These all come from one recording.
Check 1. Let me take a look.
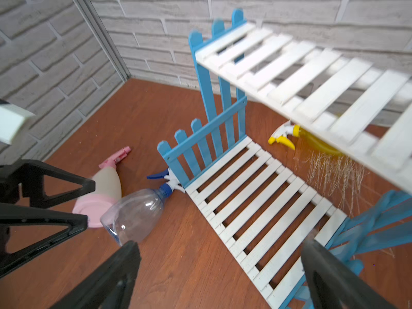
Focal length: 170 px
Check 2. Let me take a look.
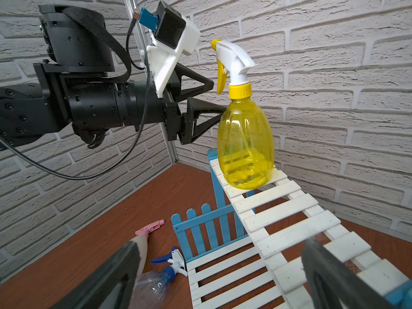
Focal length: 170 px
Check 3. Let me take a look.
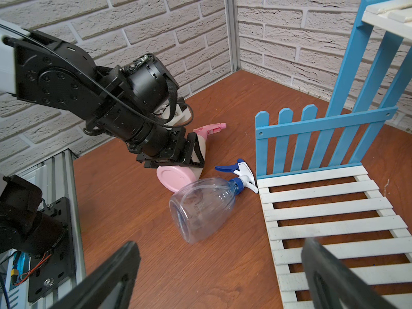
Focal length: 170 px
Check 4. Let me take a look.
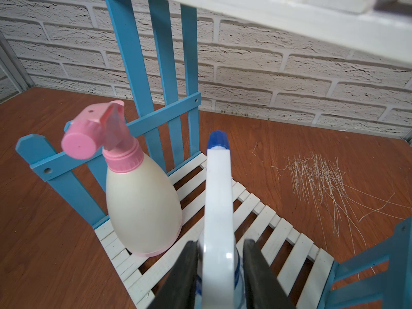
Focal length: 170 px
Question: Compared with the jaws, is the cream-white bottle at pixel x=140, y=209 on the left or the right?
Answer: left

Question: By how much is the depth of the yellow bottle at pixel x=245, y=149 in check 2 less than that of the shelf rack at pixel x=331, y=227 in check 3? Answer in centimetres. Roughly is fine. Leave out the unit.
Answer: 6

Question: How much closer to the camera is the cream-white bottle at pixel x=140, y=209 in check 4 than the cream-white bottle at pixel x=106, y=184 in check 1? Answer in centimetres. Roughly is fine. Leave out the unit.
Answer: 23

